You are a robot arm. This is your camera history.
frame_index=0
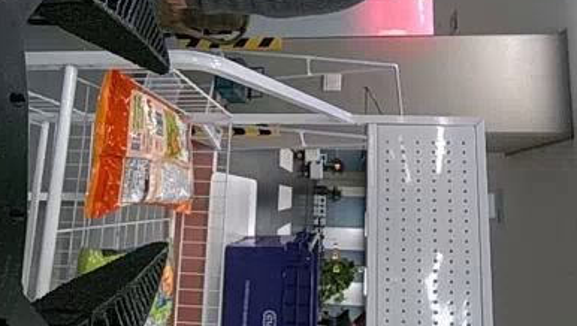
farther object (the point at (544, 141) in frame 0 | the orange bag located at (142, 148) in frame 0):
the point at (544, 141) in frame 0
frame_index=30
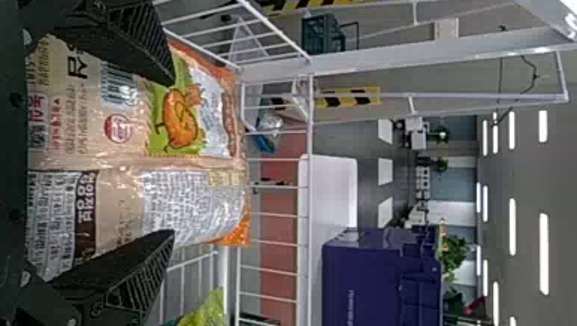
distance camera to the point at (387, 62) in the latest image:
0.9 feet
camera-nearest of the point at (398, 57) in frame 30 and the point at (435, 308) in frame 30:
the point at (398, 57) in frame 30
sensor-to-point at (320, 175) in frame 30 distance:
3.1 feet
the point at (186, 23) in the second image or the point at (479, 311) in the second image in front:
the point at (186, 23) in the second image
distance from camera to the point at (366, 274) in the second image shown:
2.9 feet
